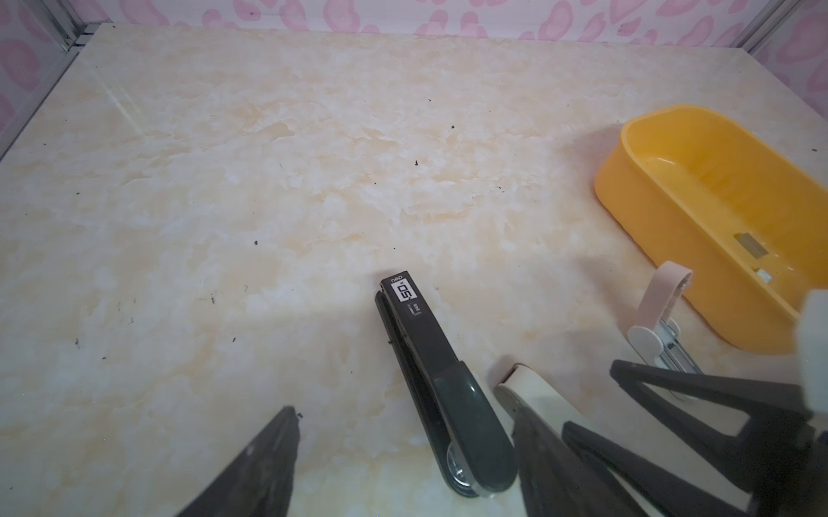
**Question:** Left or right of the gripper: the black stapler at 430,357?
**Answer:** right

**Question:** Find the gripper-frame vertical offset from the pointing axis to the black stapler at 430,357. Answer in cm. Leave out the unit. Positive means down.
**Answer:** 5.2

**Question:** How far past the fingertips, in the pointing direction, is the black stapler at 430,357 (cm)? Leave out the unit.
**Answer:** 8.0

